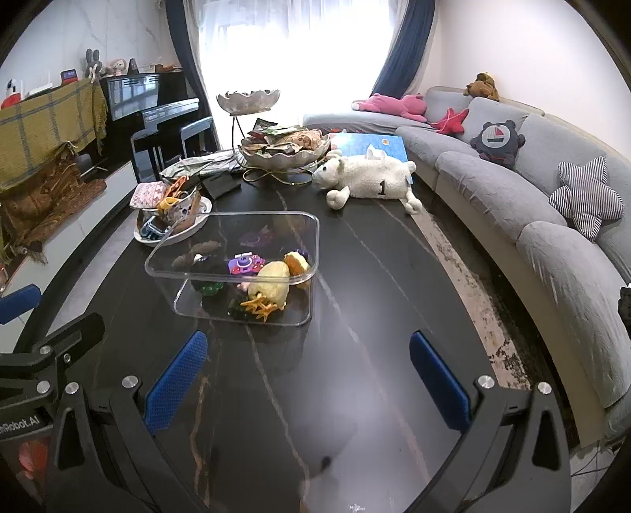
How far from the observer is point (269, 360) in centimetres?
27.9

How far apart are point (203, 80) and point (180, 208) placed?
2510 mm

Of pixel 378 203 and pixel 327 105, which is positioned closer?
pixel 378 203

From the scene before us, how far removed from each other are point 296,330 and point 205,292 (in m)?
0.144

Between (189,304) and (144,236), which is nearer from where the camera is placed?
(189,304)

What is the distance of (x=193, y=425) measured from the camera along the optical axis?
0.204 m

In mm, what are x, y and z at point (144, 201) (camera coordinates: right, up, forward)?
(-377, 128, 454)

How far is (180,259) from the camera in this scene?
365mm

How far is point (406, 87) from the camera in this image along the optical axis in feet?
6.852

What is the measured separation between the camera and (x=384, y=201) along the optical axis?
60.5cm

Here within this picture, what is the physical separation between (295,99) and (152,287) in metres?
2.627

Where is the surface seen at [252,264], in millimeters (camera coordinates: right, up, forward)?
(-92, -12, 385)

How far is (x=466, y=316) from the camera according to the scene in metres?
0.317

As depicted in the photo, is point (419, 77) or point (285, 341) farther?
point (419, 77)

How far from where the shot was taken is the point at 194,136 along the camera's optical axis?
7.568ft

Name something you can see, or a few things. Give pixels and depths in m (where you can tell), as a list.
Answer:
- grey sofa [552, 237]
- plush sheep [371, 178]: 0.573 m
- white plate [204, 209]
- clear plastic bin [314, 241]
- yellow plush chick [272, 287]

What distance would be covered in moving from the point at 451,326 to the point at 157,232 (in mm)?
561

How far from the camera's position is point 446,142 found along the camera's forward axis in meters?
1.246
